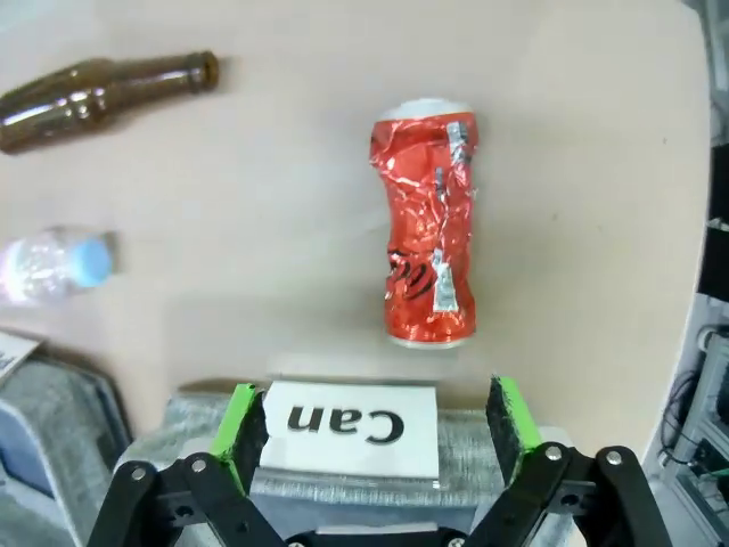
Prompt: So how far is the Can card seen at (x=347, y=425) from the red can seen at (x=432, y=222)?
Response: 0.126 m or so.

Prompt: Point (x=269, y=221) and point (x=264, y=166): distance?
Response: Looks like 0.035 m.

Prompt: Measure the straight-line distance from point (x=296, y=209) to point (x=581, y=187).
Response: About 0.181 m.

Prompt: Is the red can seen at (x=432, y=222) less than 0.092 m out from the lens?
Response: nope

